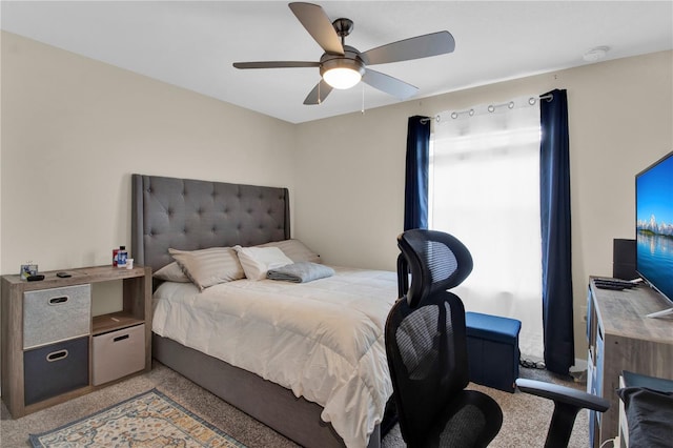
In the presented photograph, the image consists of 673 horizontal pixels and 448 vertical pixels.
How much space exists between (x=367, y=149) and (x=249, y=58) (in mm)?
1661

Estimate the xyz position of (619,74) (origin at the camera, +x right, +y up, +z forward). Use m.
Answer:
(2.14, 1.13, 2.47)

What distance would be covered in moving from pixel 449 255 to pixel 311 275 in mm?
1693

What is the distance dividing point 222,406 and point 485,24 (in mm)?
2990

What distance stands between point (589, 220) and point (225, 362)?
2945mm

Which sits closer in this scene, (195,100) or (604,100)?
(604,100)

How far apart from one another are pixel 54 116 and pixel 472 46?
9.96ft

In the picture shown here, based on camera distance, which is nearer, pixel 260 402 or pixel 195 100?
pixel 260 402

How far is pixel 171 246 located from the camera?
2.99m

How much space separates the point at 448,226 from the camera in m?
3.19

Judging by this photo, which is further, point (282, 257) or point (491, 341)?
point (282, 257)

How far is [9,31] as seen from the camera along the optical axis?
217 cm

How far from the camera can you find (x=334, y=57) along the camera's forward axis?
1858 millimetres

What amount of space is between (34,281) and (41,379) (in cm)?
63

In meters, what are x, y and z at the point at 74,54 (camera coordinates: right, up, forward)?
(-1.97, 1.27, 2.45)

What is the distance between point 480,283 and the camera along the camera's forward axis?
3033 millimetres

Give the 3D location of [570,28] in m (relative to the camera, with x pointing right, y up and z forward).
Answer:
(1.46, 1.22, 2.05)

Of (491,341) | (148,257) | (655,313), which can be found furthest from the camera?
(148,257)

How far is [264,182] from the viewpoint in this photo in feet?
13.0

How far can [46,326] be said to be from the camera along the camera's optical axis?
209 centimetres

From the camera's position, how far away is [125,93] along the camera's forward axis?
108 inches

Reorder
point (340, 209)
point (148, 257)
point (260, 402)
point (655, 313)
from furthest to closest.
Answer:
1. point (340, 209)
2. point (148, 257)
3. point (260, 402)
4. point (655, 313)

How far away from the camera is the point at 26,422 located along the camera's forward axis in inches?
77.4
